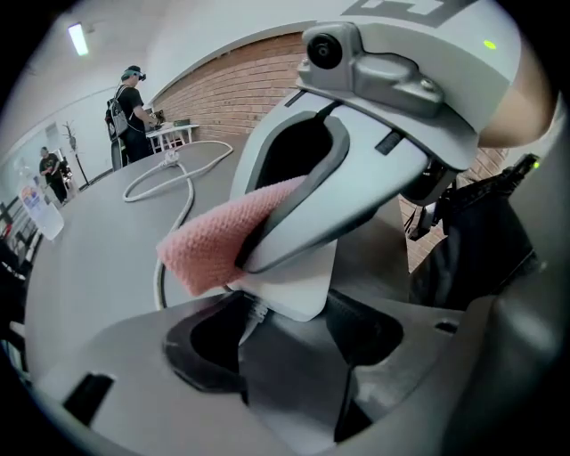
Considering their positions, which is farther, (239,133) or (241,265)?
(239,133)

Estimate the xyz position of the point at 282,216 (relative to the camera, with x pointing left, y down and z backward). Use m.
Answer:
(0.002, -0.005, -0.075)

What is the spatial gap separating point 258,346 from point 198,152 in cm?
53.0

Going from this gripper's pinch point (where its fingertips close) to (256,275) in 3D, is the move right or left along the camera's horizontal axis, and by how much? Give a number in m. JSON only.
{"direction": "left", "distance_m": 0.030}

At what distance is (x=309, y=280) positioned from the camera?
97 mm

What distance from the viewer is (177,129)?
1112 mm

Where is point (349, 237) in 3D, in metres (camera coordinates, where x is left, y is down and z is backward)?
(-0.087, 0.016, -0.175)

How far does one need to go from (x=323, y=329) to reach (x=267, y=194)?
11.5cm

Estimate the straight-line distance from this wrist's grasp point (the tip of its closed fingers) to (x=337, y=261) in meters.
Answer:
0.06

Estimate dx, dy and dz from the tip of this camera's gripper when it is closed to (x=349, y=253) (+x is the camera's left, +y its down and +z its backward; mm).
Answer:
(-70, -20, -45)

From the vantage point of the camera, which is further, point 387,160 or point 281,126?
point 281,126

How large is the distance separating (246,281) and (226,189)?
189 millimetres

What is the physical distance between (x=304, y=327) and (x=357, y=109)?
0.16m

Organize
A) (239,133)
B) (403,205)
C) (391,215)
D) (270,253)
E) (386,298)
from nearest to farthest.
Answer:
(270,253) < (386,298) < (391,215) < (403,205) < (239,133)

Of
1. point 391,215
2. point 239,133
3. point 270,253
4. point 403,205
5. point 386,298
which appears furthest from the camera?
point 239,133

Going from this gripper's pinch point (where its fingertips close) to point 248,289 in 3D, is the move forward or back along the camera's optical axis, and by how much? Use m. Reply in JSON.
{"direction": "back", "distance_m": 0.022}

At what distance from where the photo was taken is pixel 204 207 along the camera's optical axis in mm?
185

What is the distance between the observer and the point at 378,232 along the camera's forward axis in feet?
0.63

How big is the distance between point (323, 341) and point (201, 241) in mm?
115

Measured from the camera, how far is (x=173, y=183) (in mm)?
222

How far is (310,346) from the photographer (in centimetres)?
8.4

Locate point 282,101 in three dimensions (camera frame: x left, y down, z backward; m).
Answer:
(0.003, -0.106, -0.090)

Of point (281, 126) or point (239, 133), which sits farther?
point (239, 133)

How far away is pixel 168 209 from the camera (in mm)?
171

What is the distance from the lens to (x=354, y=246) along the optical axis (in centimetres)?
16.5

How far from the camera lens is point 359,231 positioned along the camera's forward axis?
187 millimetres

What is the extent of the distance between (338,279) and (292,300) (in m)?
0.07
